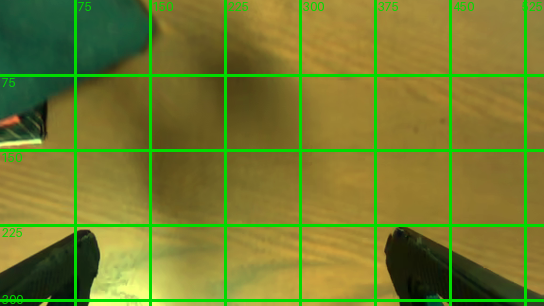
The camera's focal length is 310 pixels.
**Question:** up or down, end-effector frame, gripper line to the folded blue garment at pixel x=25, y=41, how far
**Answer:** A correction of 0.041 m up.

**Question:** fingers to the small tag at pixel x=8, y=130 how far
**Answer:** The small tag at pixel x=8, y=130 is 0.229 m away.

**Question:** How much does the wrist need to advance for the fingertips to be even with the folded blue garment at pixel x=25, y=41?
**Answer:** Approx. 0.131 m.

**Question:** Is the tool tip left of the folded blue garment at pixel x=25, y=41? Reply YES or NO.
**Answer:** NO

